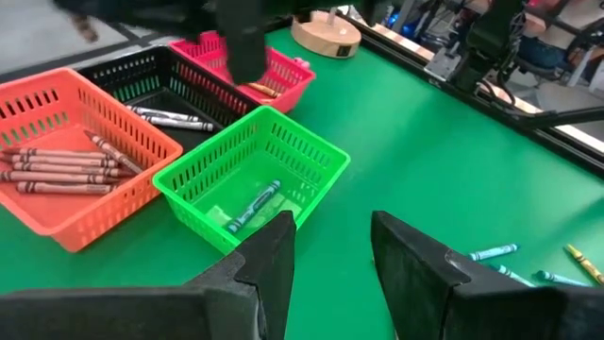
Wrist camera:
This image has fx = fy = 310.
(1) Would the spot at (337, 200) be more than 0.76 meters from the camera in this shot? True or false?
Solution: False.
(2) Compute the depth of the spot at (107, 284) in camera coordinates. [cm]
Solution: About 22.9 centimeters.
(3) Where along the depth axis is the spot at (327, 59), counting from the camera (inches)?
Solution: About 22.7 inches.
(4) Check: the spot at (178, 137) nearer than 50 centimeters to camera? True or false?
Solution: True.
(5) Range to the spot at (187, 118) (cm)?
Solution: About 35.2 centimeters.
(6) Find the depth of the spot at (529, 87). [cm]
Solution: About 277.9 centimeters.
